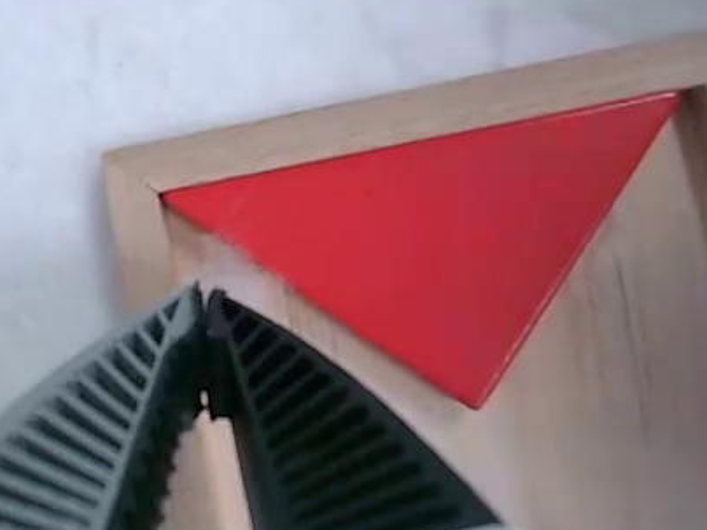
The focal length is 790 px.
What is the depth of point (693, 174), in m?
0.15
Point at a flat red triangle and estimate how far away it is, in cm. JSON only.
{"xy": [441, 244], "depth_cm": 14.5}
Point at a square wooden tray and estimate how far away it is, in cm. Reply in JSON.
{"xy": [389, 112], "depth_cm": 14.8}
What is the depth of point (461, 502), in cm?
8.5
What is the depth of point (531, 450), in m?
0.15
